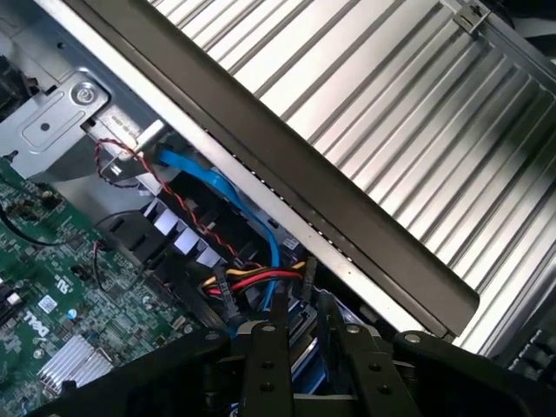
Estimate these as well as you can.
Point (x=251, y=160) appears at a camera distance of 18.8 centimetres.
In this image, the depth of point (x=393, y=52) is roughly 42.0 centimetres.
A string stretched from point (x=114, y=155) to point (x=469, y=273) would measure 37.1 centimetres.
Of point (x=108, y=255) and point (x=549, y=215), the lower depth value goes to point (x=108, y=255).
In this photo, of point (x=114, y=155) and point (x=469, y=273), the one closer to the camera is point (x=114, y=155).
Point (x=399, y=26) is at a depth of 42.8 centimetres.
